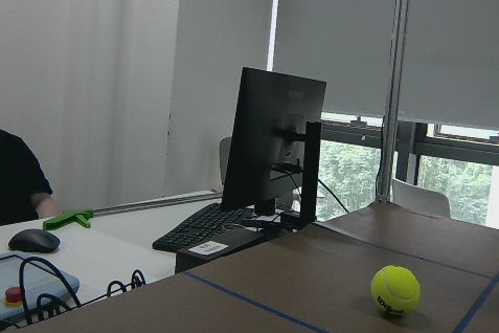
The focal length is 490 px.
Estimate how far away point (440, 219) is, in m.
1.289
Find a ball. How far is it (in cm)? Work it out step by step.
Location: (395, 286)
Edges: (371, 290), (420, 290)
Size in the image = 420 - 371 = 49 px
Real size ≈ 6.7 cm
Depth = focal length · real size / size in the image = 490 · 6.7 / 49 = 67.0 cm
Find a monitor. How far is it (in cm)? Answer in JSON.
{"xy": [274, 145], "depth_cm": 120.7}
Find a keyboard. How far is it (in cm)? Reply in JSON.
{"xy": [205, 223], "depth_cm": 135.1}
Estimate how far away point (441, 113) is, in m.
2.598
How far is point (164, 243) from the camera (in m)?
1.177
